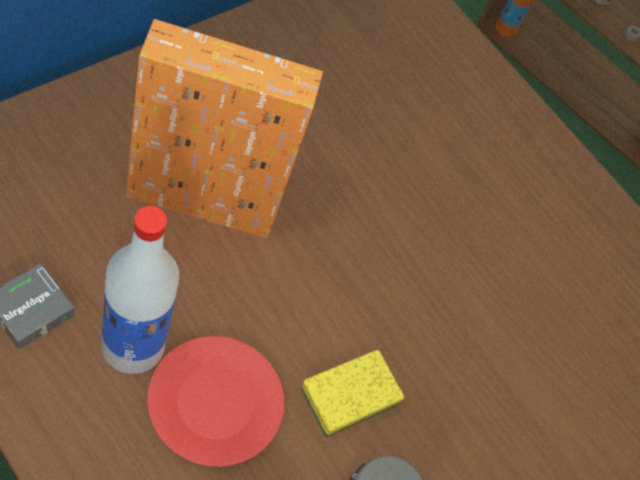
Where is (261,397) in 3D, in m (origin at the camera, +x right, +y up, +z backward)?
(-0.071, -0.190, -1.195)

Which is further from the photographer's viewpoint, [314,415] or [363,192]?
[363,192]

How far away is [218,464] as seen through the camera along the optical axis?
1138mm

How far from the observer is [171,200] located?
1.284m

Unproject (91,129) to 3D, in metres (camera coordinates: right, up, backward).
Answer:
(-0.309, 0.149, -1.340)

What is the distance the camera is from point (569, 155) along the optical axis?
1.503 meters

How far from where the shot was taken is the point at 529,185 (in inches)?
57.37

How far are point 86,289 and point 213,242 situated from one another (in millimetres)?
175

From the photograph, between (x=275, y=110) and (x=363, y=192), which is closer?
(x=275, y=110)

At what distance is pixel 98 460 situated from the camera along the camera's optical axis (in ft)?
3.691

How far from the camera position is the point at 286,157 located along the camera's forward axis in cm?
115.5

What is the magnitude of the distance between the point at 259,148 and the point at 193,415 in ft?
1.064

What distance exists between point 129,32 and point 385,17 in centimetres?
40.0

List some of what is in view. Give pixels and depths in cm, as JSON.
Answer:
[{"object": "sponge", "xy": [352, 392], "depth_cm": 120.7}]

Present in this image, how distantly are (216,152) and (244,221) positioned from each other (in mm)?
143

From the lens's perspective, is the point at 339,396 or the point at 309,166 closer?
the point at 339,396

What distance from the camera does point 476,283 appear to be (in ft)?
4.439

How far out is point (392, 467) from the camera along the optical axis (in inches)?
42.96
